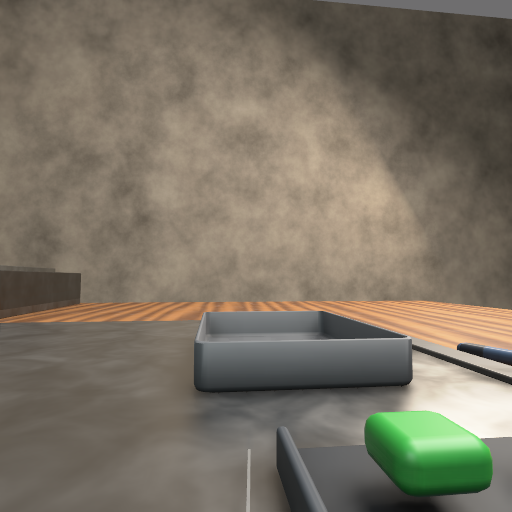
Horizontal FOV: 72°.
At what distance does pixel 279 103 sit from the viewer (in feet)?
6.77

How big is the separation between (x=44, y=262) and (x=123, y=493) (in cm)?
203.0

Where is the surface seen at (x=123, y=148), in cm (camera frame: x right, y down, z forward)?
(-72.6, -58.9, 194.3)

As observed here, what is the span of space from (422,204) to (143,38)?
187.5 centimetres

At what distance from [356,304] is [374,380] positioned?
36.46 inches

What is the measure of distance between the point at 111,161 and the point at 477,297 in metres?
2.26

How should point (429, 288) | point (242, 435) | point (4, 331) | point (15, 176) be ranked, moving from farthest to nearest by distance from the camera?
point (429, 288) → point (15, 176) → point (4, 331) → point (242, 435)

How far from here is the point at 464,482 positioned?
98mm

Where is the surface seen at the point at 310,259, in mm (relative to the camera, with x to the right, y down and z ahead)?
(312, 20, 2027)

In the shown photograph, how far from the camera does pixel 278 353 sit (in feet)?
0.80

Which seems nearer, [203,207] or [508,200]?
[203,207]

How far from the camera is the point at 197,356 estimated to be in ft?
0.79

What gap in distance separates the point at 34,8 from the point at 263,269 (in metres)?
1.90

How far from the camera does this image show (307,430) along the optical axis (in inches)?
7.19

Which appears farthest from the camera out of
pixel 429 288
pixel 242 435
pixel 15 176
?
pixel 429 288

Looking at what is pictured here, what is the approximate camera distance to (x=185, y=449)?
16.2 cm

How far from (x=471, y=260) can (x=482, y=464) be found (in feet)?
7.84

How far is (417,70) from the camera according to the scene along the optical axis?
218.0cm

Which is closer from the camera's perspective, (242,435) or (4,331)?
(242,435)

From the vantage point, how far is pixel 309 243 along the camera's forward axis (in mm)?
2033

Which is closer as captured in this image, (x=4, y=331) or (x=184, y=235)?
(x=4, y=331)

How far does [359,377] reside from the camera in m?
0.25

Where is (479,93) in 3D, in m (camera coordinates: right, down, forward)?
(1.399, -1.017, 2.220)
